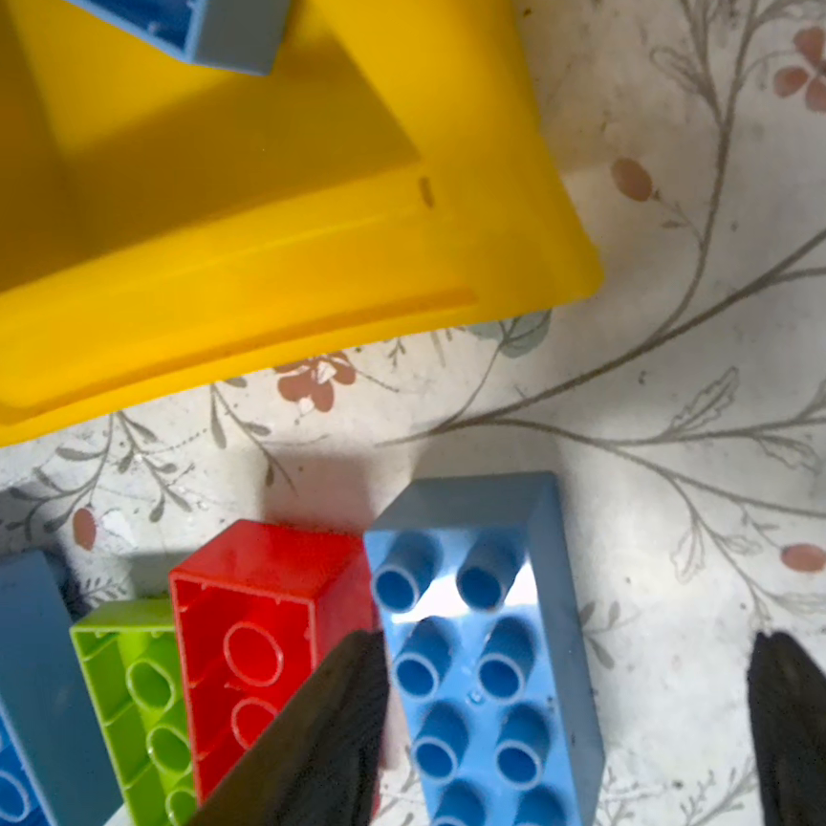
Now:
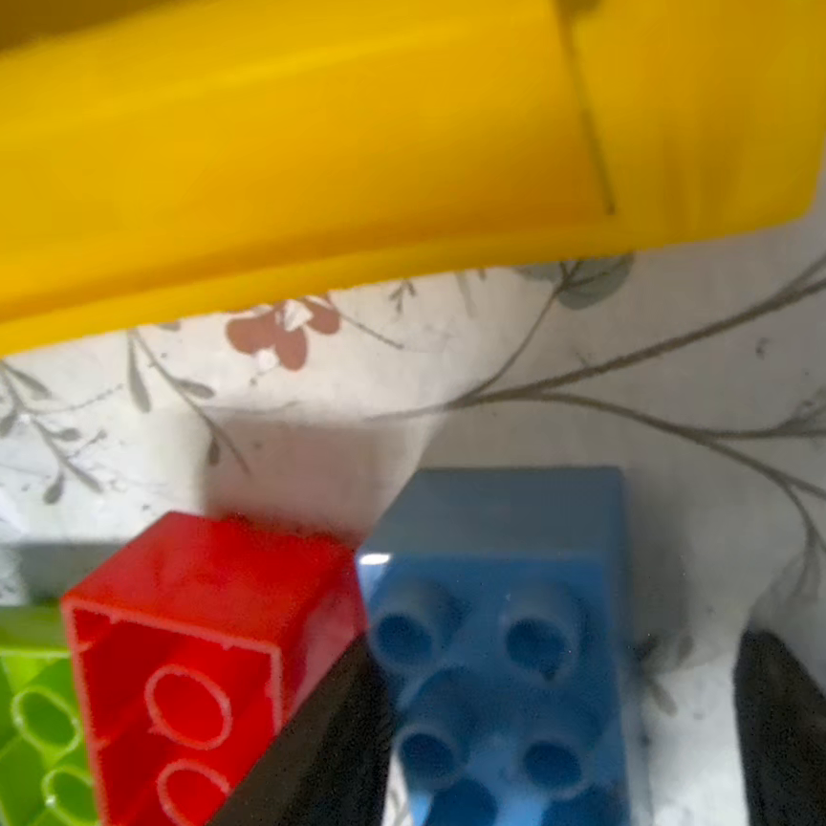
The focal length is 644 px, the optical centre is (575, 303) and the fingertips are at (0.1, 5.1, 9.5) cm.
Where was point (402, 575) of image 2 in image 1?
[392, 543]
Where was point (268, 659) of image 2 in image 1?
[306, 609]
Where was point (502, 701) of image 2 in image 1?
[467, 638]
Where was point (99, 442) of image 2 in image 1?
[190, 472]
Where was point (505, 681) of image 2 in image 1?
[468, 623]
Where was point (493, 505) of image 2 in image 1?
[462, 499]
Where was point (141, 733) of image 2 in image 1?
[220, 677]
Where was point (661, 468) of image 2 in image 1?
[583, 471]
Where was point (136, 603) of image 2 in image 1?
[218, 575]
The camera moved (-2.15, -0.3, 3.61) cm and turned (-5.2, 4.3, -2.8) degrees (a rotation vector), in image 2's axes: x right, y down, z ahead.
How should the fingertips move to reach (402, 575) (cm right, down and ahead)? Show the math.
Same point in image 1: (392, 543)
Lens distortion: small
With the camera's turn undone = (392, 543) rotated by (5.2, -4.3, 2.8) degrees = (334, 473)
Shift in y = 473 - 575 = -102 px
Pixels from centre = 473 - 303 = 170 px
Depth = (focal length * move down - pixels from centre * move ahead) / shift = (644 * (-0.3) - 170 * 3.61) / (-102) = (-193.2 - 613.7) / (-102) = -806.9 / (-102) = 7.9 cm
Right of the camera ~ -2.1 cm
Down from the camera ~ 3.1 cm
Offset = (right, down, depth) - fingertips = (-2.1, 3.1, 7.9) - (0.1, 5.1, 9.5) = (-2.2, -2.0, -1.6) cm
Is that point where the fingertips would close? no
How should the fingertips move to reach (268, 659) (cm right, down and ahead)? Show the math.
Same point in image 1: (306, 609)
Lens distortion: small
With the camera's turn undone = (306, 609) rotated by (5.2, -4.3, 2.8) degrees = (245, 535)
Shift in y = 535 - 659 = -124 px
Pixels from centre = 535 - 303 = 232 px
Depth = (focal length * move down - pixels from centre * move ahead) / shift = (644 * (-0.3) - 232 * 3.61) / (-124) = (-193.2 - 837.52) / (-124) = -1030.72 / (-124) = 8.3 cm
Right of the camera ~ -4.0 cm
Down from the camera ~ 4.3 cm
Offset = (right, down, depth) - fingertips = (-4.0, 4.3, 8.3) - (0.1, 5.1, 9.5) = (-4.1, -0.8, -1.2) cm
Is that point where the fingertips would close? maybe
